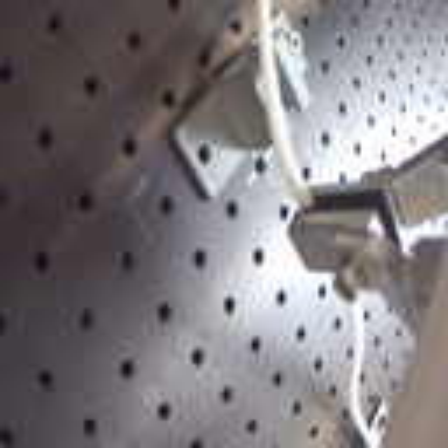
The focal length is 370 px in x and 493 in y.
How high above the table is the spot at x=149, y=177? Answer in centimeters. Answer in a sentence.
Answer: The spot at x=149, y=177 is 0.0 cm above the table.
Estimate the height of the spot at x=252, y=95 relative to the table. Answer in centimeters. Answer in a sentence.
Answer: Relative to the table, the height of the spot at x=252, y=95 is 2.4 cm.
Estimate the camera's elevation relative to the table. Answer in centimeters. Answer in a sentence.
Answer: The camera is 13.7 cm above the table.
